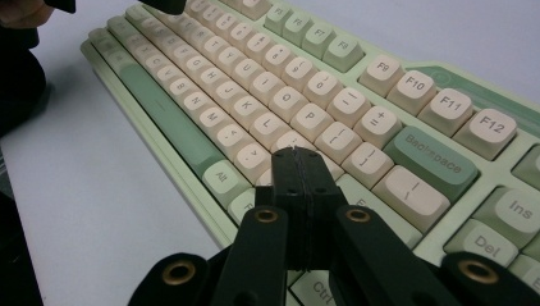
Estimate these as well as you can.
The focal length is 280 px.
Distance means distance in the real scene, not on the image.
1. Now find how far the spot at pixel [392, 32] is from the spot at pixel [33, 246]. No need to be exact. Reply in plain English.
290 millimetres
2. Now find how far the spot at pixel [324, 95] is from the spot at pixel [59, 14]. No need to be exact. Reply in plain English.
357 millimetres
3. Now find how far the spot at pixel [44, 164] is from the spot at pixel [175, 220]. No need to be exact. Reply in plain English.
126 millimetres
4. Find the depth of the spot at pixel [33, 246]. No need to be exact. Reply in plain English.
I'd say 173 millimetres.
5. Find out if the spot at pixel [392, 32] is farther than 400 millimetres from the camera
No
